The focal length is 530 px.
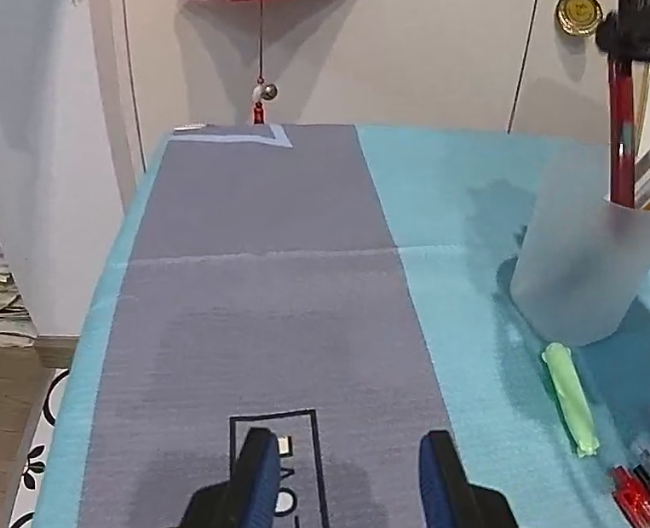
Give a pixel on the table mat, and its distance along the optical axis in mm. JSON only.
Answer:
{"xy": [268, 303], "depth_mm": 286}

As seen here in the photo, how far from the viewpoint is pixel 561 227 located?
9.42 inches

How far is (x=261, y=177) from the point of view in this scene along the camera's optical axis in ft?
1.287

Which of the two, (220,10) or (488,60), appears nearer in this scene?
(220,10)

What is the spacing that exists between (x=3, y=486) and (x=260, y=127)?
2.337 feet

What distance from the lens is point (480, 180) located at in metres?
0.407

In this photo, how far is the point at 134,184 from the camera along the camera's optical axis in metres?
0.724

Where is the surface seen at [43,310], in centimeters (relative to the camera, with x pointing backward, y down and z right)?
(-80.4, 6.9, -48.6)

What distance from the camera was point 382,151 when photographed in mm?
436

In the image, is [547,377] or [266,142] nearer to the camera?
[547,377]

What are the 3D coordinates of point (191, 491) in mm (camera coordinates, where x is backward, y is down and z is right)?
(-197, 93, -57)

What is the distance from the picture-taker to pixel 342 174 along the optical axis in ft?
1.317

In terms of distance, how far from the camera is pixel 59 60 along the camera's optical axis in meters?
0.546

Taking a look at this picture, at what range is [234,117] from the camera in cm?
68.0

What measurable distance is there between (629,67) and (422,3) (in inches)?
17.24

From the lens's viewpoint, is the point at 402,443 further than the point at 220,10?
No

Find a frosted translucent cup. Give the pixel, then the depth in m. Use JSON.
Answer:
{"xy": [588, 269], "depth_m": 0.236}

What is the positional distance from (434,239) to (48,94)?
0.522 m

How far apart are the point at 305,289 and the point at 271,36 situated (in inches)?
17.32

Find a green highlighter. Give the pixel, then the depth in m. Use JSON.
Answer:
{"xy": [571, 388], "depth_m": 0.231}
